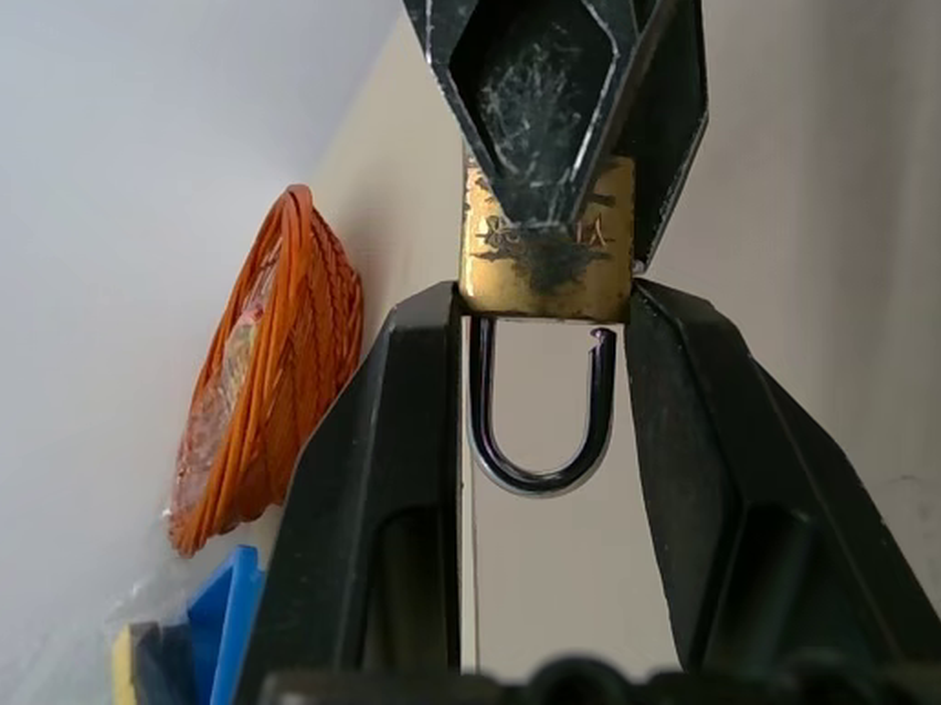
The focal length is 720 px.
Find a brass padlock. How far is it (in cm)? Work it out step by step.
Position in the image: (570, 274)
Endpoints: (463, 240), (633, 240)
Apparent size = 633 - 463 = 170 px
Actual size ≈ 2.3 cm
Depth = focal length · actual size / apparent size = 720 · 2.3 / 170 = 9.7 cm
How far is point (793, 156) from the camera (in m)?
0.20
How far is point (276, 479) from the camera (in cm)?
45.7
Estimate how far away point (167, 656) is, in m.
0.46
